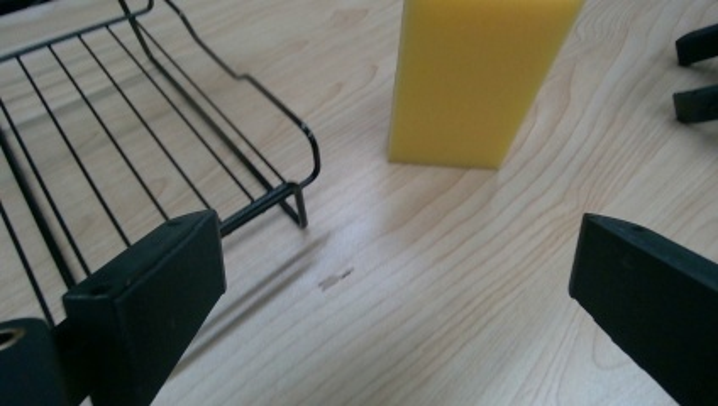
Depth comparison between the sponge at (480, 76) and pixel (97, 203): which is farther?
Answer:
Pixel (97, 203).
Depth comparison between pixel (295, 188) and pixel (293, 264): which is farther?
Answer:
Pixel (293, 264).
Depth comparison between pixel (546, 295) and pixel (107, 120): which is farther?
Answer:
Pixel (107, 120).
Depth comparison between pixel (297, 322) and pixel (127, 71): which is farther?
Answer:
Pixel (127, 71).
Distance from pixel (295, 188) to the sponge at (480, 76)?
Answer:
99 mm.
